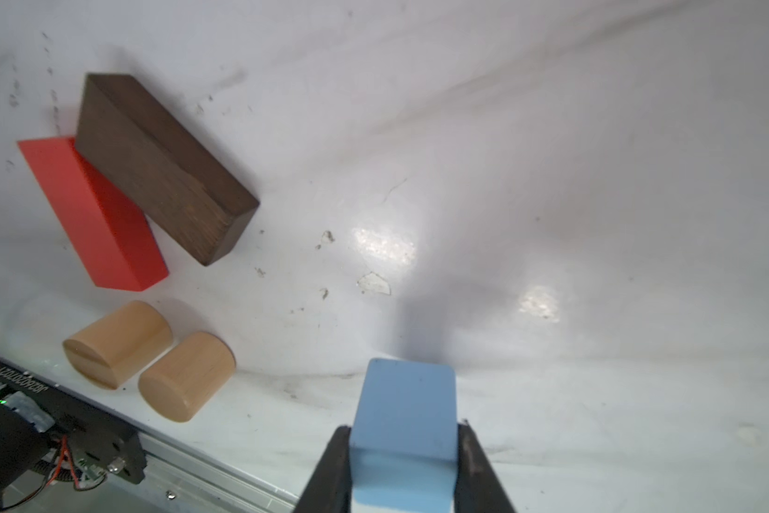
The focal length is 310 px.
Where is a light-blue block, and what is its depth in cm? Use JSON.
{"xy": [403, 437], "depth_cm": 8.5}
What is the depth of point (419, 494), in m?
0.09
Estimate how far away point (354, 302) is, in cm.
12.7
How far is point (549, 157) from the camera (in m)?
0.09
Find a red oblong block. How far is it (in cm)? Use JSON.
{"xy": [102, 220], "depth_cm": 12.5}
